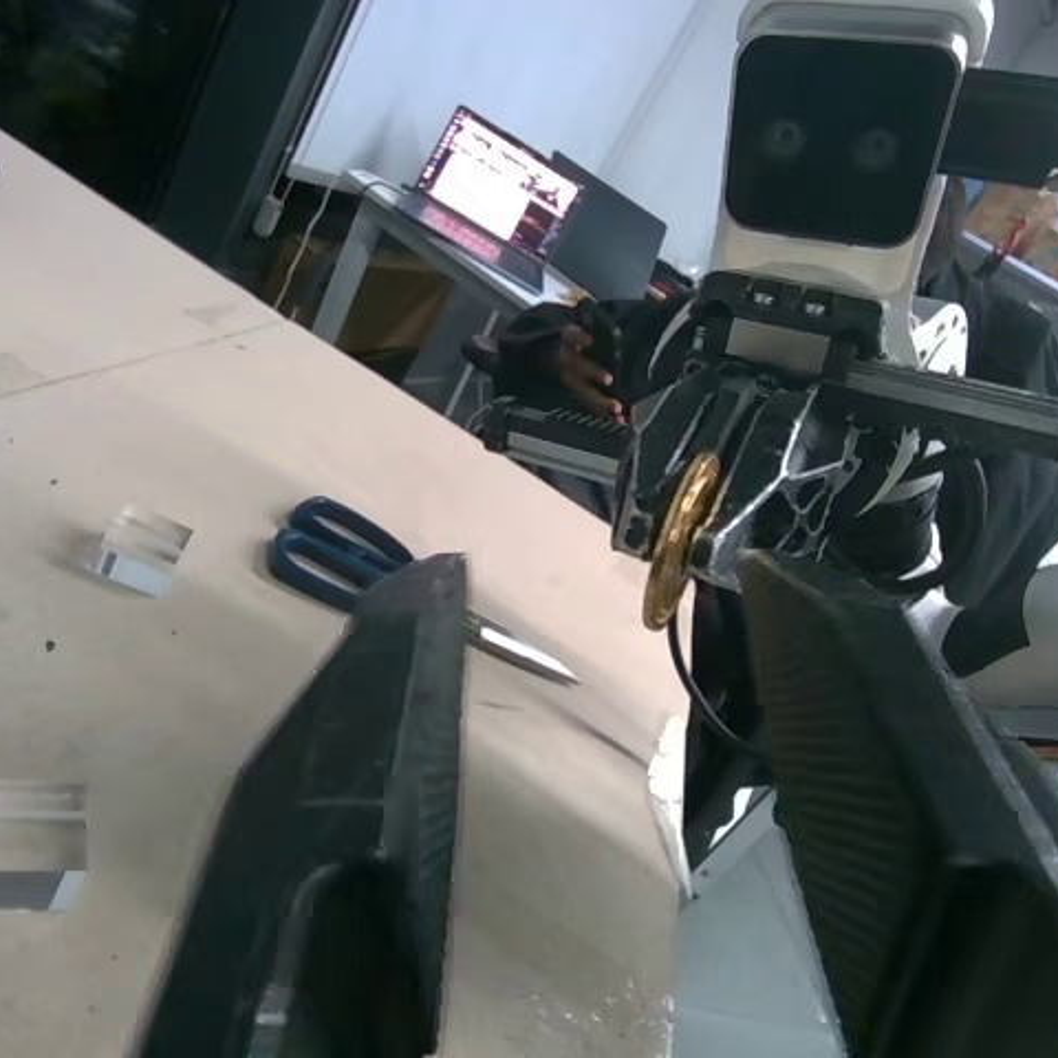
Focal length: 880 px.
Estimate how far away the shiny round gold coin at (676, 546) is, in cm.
14.9
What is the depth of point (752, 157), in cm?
17.6
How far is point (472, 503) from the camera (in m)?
0.587
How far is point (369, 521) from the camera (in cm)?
46.8
